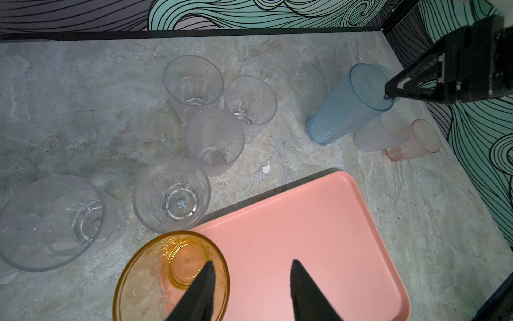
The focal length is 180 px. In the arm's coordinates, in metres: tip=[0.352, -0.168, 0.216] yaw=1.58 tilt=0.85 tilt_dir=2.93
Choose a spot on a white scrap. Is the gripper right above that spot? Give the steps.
White scrap: pixel (265, 168)
Where the gripper would land: (222, 244)
Error right in the image ~ 0.075 m
Error up in the image ~ 0.123 m
Image right, in the arm's axes = (cos(yaw), sin(yaw)) = (cos(1.58), sin(1.58)) = (-0.009, 1.000)
Image up, in the arm's axes = (-sin(yaw), cos(yaw)) = (-1.000, -0.009)
Move = error right * image right + error up * image up = 0.075 * (-0.009, 1.000) + 0.123 * (-1.000, -0.009) = (-0.124, 0.074) m
New position = tip + move = (0.352, -0.168) + (-0.124, 0.074) = (0.228, -0.094) m
Length of the move = sqrt((-0.124)**2 + 0.074**2) = 0.144 m
Lined up (within 0.02 m)? 0.144 >= 0.02, so no
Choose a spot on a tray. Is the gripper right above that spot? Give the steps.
Tray: pixel (319, 236)
Where the gripper would land: (222, 244)
Error right in the image ~ 0.176 m
Error up in the image ~ 0.010 m
Image right, in the arm's axes = (cos(yaw), sin(yaw)) = (cos(1.58), sin(1.58)) = (-0.009, 1.000)
Image up, in the arm's axes = (-sin(yaw), cos(yaw)) = (-1.000, -0.009)
Move = error right * image right + error up * image up = 0.176 * (-0.009, 1.000) + 0.010 * (-1.000, -0.009) = (-0.012, 0.176) m
New position = tip + move = (0.352, -0.168) + (-0.012, 0.176) = (0.340, 0.008) m
Length of the move = sqrt((-0.012)**2 + 0.176**2) = 0.176 m
Lined up (within 0.02 m)? 0.176 >= 0.02, so no
